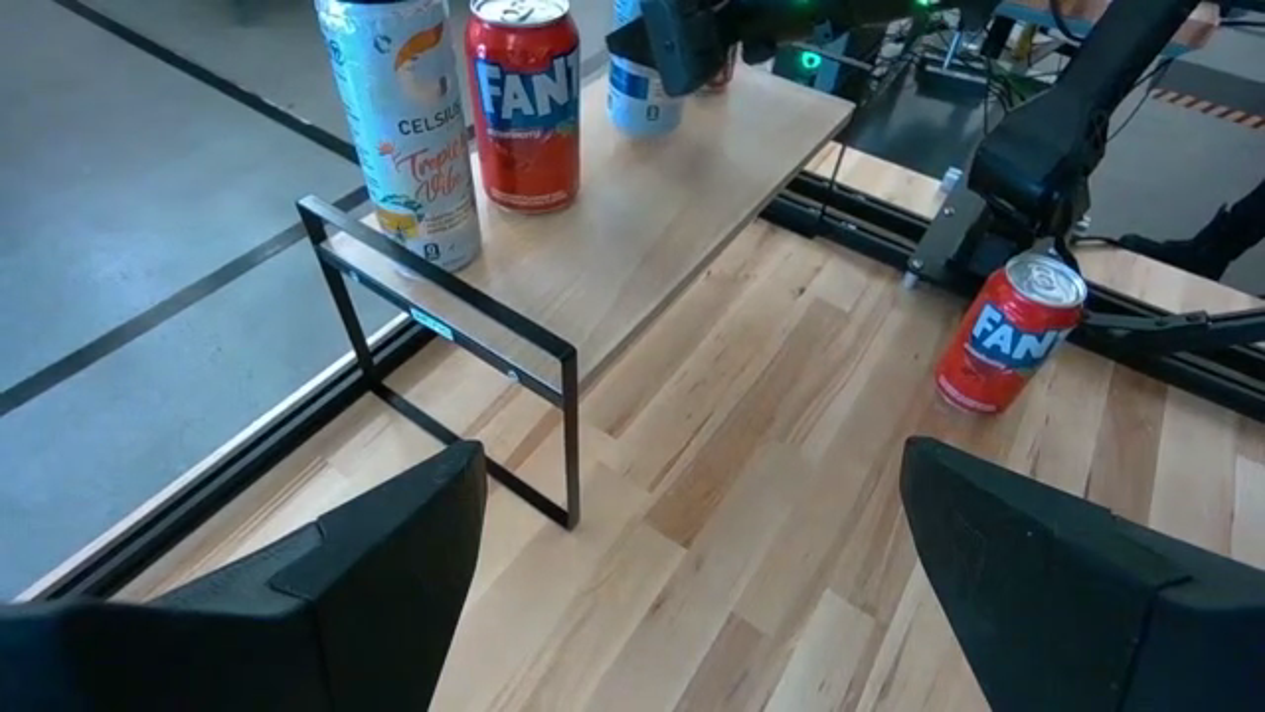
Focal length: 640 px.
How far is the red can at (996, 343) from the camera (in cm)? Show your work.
Physical size ≈ 13.3 cm
Edge pixels: (948, 401), (1064, 263)
Size in the image = √((1064 - 948)² + (401 - 263)²) = 180 px
Depth = focal length · physical size / size in the image = 640 · 13.3 / 180 = 47.3 cm
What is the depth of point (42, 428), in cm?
149.4
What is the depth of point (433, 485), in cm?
8.7
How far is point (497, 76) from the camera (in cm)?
35.0
